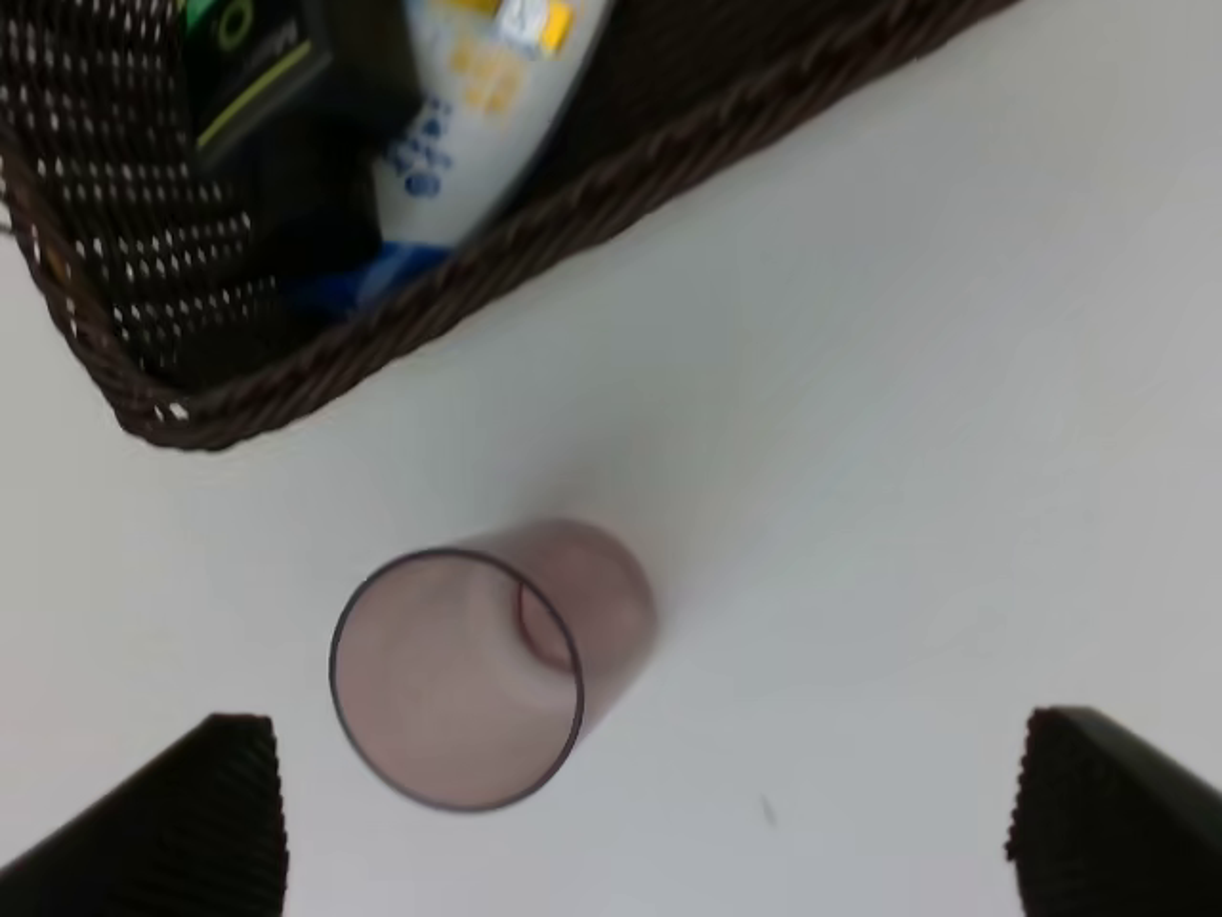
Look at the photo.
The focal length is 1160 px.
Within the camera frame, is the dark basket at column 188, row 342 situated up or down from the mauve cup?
up
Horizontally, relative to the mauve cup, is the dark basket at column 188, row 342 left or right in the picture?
left
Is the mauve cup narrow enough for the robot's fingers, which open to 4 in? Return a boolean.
True
